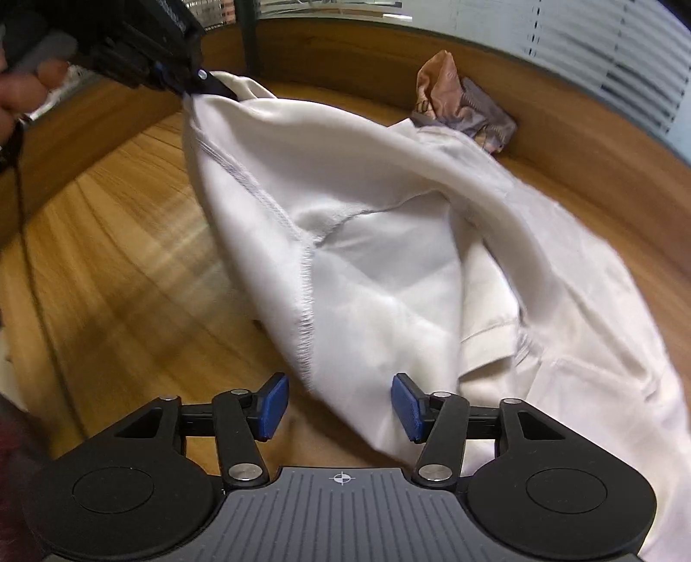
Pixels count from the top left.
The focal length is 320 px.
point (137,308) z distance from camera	0.248 m
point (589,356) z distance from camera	0.211 m
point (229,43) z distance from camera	0.452 m
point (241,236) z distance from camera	0.132 m
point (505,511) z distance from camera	0.041 m
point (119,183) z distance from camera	0.356 m
